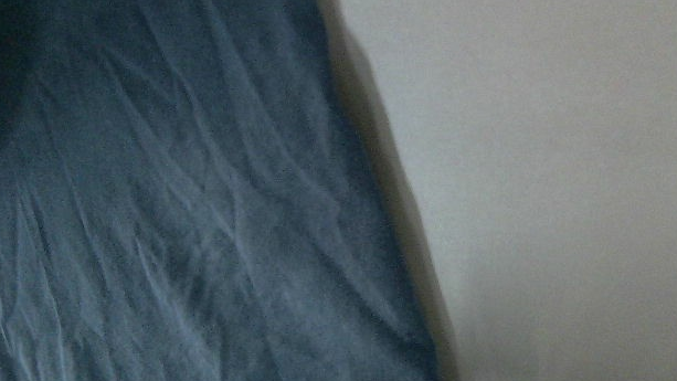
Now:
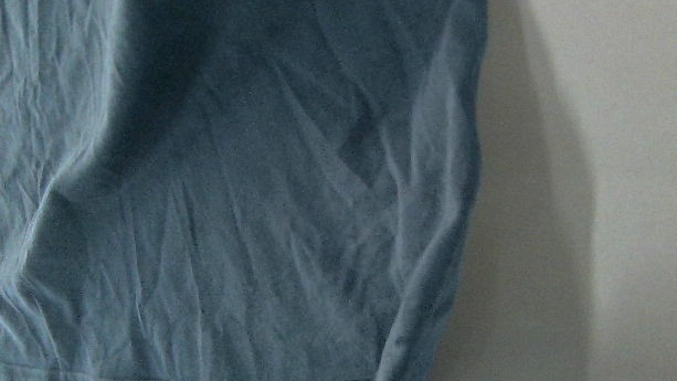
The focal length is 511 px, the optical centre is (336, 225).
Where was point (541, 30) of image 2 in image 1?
[353, 15]
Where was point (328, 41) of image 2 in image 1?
[152, 31]
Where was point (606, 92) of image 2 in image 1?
[419, 80]
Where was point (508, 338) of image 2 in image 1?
[350, 342]
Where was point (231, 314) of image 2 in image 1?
[89, 327]
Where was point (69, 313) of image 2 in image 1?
out of view
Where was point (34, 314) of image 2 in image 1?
out of view
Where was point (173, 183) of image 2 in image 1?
[20, 190]
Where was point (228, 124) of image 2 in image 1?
[65, 124]
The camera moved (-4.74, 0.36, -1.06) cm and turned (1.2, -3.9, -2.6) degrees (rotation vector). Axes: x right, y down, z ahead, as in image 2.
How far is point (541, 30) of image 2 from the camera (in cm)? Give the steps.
Same point in image 1: (353, 15)
Lens distortion: small
Corrected for the turn = (353, 15) rotated by (-1.2, 3.9, 2.6) degrees = (397, 28)
Parallax in x = 397 - 541 = -144 px
Pixels from centre = 397 - 336 = 61 px
Depth = (focal length × move right - pixels from centre × move ahead) / parallax = (511 × (-4.74) - 61 × (-1.06)) / (-144) = (-2422.14 - (-64.66)) / (-144) = -2357.48 / (-144) = 16.4 cm
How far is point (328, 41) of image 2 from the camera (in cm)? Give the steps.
Same point in image 1: (152, 31)
Lens distortion: small
Corrected for the turn = (152, 31) rotated by (-1.2, 3.9, 2.6) degrees = (200, 40)
Parallax in x = 200 - 328 = -128 px
Pixels from centre = 200 - 336 = -136 px
Depth = (focal length × move right - pixels from centre × move ahead) / parallax = (511 × (-4.74) - (-136) × (-1.06)) / (-128) = (-2422.14 - 144.16) / (-128) = -2566.3 / (-128) = 20.0 cm
